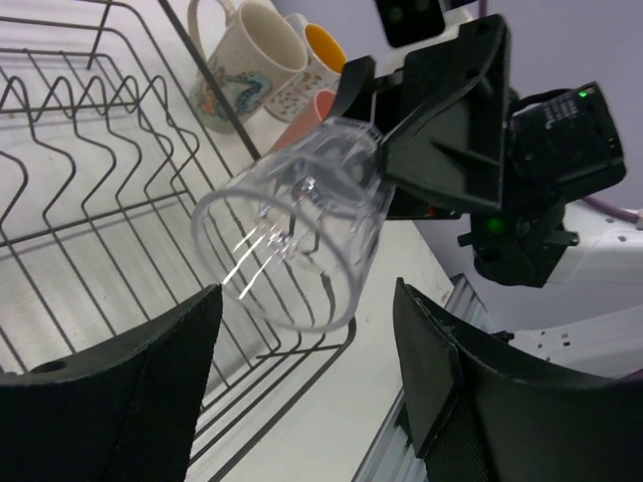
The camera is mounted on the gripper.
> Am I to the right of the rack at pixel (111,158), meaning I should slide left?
yes
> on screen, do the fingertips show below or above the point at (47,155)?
In the image, the fingertips are below the point at (47,155).
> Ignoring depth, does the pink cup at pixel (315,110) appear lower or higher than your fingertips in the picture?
The pink cup at pixel (315,110) is higher in the picture.
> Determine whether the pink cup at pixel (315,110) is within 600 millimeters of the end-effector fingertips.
yes
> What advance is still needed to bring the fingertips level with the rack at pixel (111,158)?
24.6 centimeters or so.
